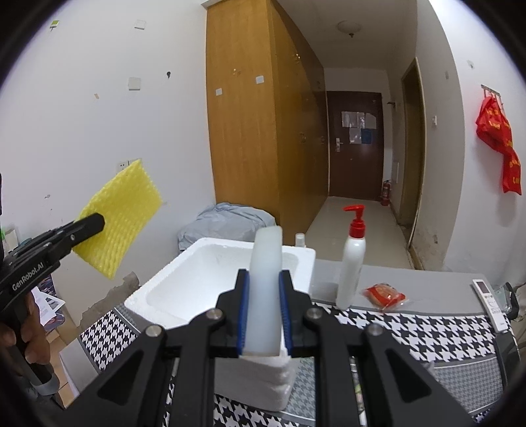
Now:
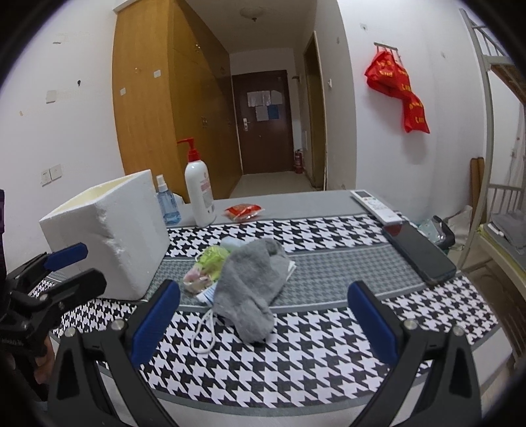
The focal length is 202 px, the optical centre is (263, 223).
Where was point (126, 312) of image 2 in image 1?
[258, 422]
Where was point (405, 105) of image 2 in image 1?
[505, 161]
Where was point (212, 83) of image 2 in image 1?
[310, 97]
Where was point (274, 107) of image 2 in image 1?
[367, 131]
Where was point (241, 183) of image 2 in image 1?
[325, 206]
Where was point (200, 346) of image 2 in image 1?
out of view
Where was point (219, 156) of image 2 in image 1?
[311, 176]
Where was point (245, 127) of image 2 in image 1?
[337, 147]
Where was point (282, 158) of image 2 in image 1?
[369, 186]
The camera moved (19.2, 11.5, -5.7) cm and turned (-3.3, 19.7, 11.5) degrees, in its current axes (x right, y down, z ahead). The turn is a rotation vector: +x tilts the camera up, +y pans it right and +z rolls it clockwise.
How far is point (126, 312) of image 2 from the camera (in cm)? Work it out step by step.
Match in image 1: (258, 422)
Lens distortion: too large to triangulate
Estimated depth ~ 22.7 cm
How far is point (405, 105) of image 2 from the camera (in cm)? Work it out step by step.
Match in image 1: (505, 161)
Lens distortion: too large to triangulate
Estimated depth ~ 94.2 cm
